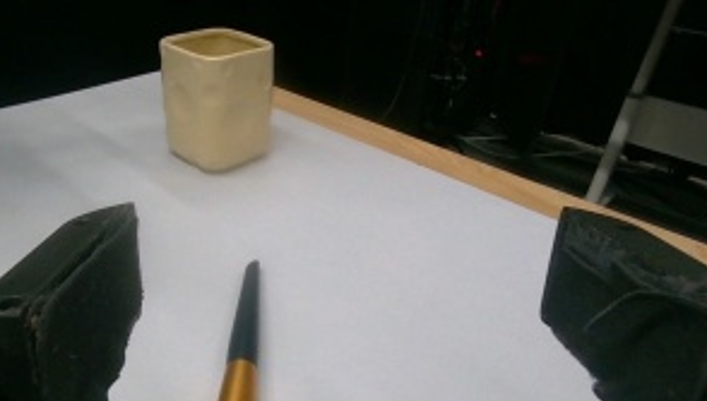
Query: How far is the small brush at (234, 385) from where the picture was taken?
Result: 25.8 cm from the camera.
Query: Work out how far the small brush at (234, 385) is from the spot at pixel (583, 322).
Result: Around 21.0 cm, point to point.
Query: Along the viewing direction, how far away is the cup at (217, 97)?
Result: It's 42.8 cm away.
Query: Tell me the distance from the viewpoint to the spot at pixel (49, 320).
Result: 6.0 cm, roughly.
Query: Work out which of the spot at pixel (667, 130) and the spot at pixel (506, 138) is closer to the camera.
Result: Pretty sure it's the spot at pixel (667, 130).
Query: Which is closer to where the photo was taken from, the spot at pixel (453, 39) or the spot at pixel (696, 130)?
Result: Closer: the spot at pixel (696, 130)
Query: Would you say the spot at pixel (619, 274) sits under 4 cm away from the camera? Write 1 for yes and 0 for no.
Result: 0
